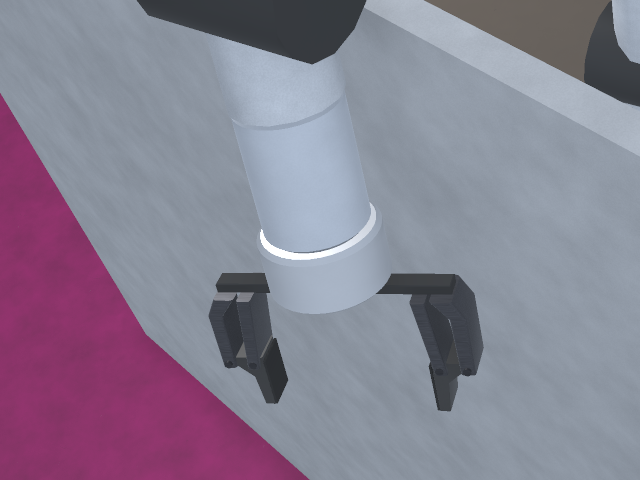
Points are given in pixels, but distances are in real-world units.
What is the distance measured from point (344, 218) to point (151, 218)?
0.695 metres

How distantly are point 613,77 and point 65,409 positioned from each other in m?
1.074

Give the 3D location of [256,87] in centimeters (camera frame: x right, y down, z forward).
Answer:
(-2.9, -6.9, 56.8)

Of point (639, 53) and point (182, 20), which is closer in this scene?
point (182, 20)

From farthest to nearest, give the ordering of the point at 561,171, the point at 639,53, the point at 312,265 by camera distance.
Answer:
the point at 639,53, the point at 312,265, the point at 561,171

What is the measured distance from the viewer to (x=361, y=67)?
0.665 m

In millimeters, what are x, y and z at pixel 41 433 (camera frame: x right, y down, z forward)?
(-388, 270, 1750)

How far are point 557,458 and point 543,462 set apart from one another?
0.029 metres

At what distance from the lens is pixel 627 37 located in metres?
0.903

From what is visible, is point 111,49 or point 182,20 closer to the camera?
point 182,20

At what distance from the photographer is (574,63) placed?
1.092 metres

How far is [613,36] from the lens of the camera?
36.47 inches

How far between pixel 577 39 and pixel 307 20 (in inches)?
24.36

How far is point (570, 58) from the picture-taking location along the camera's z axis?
109.7 centimetres

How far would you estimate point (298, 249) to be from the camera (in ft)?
2.030

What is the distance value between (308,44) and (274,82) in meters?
0.028

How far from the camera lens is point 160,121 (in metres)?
1.020

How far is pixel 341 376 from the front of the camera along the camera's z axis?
113.4 cm

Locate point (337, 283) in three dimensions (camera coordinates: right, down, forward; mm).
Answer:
(9, 22, 623)

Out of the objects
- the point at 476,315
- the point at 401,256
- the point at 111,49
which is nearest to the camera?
the point at 476,315

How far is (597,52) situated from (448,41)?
0.377m

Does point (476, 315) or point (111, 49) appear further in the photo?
point (111, 49)

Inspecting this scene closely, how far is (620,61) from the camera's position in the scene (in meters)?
0.925
